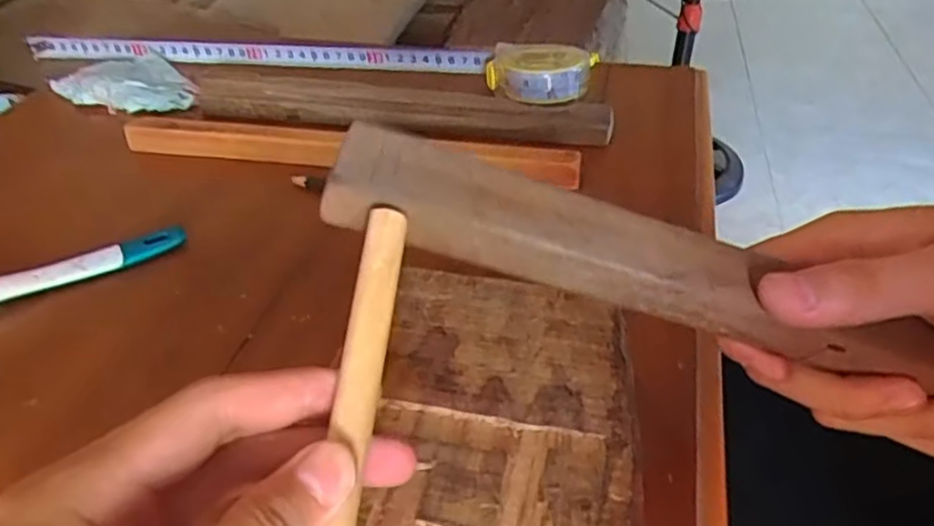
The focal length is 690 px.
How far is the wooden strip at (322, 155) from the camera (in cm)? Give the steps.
Edges: (124, 132), (581, 170)
Actual size ≈ 28.5 cm
Apparent size = √((581 − 124)² + (170 − 132)²) = 459 px
Depth = focal length × actual size ÷ apparent size = 690 × 28.5 ÷ 459 = 42.8 cm
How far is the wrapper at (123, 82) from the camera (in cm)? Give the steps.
Edges: (49, 85), (192, 81)
Actual size ≈ 11.0 cm
Apparent size = √((192 − 49)² + (85 − 81)²) = 143 px
Depth = focal length × actual size ÷ apparent size = 690 × 11.0 ÷ 143 = 53.1 cm
